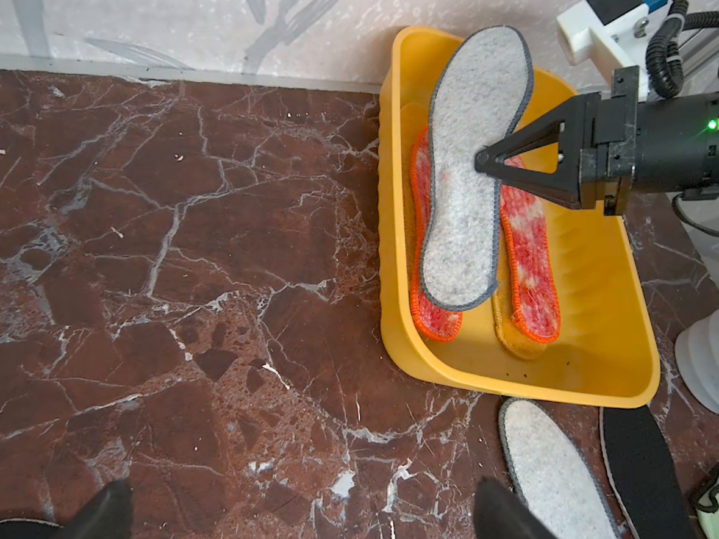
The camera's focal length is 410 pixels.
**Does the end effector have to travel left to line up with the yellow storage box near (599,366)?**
no

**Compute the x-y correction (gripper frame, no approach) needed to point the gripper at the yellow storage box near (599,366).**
right: 277 mm, down: 165 mm

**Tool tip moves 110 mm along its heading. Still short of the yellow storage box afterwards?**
yes

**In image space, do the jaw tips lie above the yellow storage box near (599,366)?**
no

